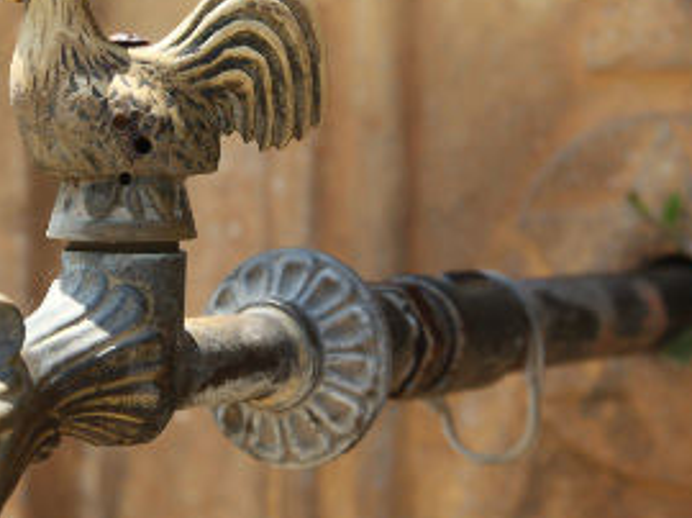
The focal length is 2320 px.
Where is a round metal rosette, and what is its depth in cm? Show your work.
Location: (334, 347)
Edges: (306, 250), (316, 462)
Span in pixels = √((316 − 306)² + (462 − 250)²) = 212 px
True span ≈ 5.3 cm
Depth = focal length × true span / span in pixels = 2320 × 5.3 / 212 = 58.0 cm
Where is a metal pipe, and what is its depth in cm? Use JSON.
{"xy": [501, 321], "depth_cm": 63.4}
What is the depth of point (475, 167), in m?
0.808
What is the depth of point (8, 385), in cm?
49.9
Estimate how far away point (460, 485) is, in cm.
80.6
